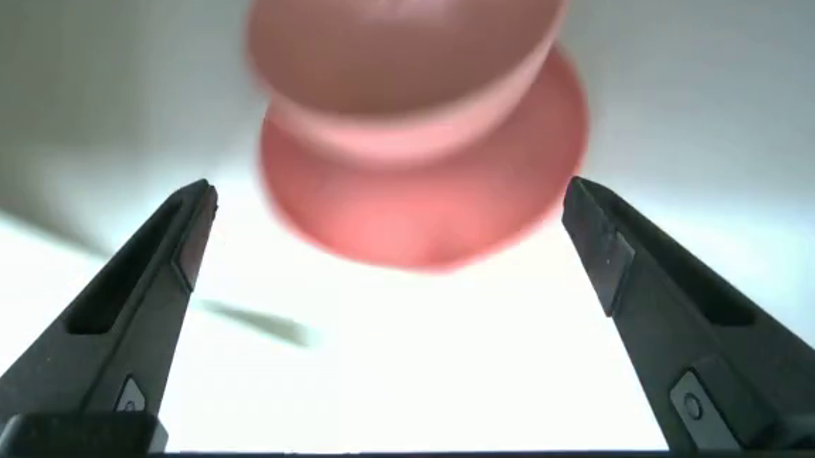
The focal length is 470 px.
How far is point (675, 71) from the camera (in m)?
0.211
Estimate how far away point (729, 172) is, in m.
0.190
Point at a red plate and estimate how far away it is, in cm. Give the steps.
Pixel: (425, 217)
Endpoints: (273, 206), (585, 141)
Apparent size = √((585 - 273)² + (206 - 141)²) = 319 px
Real size ≈ 14.6 cm
Distance = focal length · real size / apparent size = 470 · 14.6 / 319 = 21.5 cm
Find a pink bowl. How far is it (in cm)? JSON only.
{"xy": [404, 33], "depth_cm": 24.5}
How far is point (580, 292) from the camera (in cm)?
18.8
